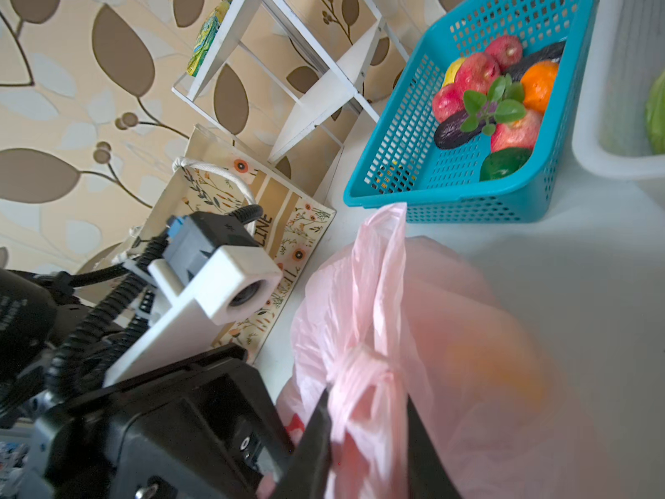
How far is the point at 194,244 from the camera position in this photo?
0.430ft

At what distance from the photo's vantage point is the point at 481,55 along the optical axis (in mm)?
352

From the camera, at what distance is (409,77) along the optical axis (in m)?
0.440

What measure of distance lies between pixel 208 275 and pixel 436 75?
503 millimetres

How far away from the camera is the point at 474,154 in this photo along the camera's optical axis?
0.380 metres

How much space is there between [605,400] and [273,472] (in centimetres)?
22.4

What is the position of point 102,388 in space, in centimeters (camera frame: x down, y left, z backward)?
(6.0, 10.5, -14.5)

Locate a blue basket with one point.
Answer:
(452, 207)

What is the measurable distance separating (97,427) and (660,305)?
335 millimetres

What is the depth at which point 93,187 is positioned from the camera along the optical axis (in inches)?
25.07

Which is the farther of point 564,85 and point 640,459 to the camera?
point 564,85

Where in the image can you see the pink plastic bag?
(494,367)

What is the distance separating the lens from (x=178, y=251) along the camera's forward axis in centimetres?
13.5

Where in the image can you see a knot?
(356, 359)

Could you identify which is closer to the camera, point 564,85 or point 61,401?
point 61,401

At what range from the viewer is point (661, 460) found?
14.9 cm

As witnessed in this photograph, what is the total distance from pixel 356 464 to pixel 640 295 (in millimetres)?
253

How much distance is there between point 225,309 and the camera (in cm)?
13.3

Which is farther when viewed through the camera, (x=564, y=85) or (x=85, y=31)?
(x=85, y=31)

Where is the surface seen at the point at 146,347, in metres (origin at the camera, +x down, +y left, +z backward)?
(0.043, 0.088, -0.146)
